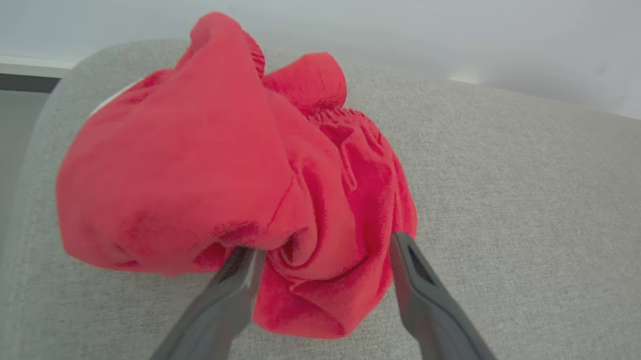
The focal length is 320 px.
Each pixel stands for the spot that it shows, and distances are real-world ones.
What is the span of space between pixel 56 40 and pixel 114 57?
0.364 m

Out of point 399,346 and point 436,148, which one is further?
point 436,148

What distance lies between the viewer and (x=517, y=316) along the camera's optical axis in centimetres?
15.5

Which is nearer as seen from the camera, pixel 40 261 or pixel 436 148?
pixel 40 261

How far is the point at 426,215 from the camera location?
177 mm

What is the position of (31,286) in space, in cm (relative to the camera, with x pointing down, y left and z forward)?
(4.7, 12.9, 13.4)

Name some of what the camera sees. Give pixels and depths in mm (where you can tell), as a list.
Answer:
- grey seat [531, 233]: 184 mm
- plain red garment [210, 168]

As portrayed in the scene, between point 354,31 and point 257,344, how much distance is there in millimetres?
444

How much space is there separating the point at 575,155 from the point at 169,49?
0.994 feet

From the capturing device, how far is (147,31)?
44.8 cm

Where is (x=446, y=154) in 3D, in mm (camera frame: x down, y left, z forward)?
(-16, -82, 204)

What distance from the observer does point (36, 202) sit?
150mm

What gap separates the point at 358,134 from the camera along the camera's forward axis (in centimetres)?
13.5

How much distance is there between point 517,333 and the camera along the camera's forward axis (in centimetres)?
15.0

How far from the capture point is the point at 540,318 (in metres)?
0.158

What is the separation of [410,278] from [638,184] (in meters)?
0.299

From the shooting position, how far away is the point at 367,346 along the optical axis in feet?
0.446

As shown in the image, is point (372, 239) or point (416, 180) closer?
point (372, 239)
